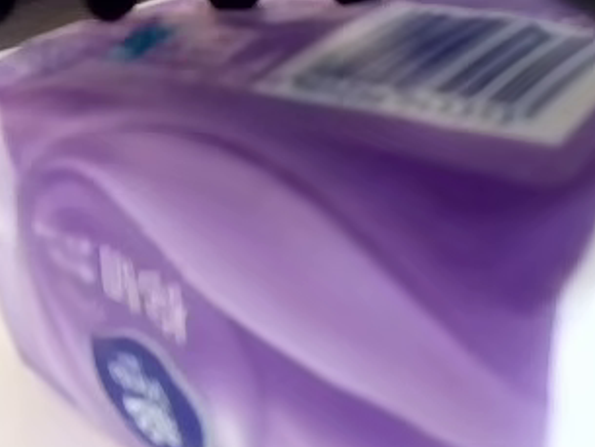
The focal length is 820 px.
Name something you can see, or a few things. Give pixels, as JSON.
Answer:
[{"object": "pack", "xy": [375, 342]}]

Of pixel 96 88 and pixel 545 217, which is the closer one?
pixel 545 217

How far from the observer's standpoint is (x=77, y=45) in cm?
12.2

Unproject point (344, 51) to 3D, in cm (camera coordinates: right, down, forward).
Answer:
(0.5, -1.8, 8.7)

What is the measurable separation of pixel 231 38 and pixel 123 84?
1.5 cm

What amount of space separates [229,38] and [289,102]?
27mm

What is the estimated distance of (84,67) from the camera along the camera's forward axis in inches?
4.31

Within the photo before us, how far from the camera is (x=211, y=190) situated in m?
0.08

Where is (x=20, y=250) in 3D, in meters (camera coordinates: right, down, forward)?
(-0.046, 0.005, 0.131)

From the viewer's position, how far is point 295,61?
88 mm

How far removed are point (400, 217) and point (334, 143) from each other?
0.034 ft

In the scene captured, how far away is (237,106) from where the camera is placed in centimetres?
8.3

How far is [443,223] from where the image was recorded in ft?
0.20

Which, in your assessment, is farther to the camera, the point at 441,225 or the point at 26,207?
the point at 26,207

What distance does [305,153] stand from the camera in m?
0.07

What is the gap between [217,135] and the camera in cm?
8.1
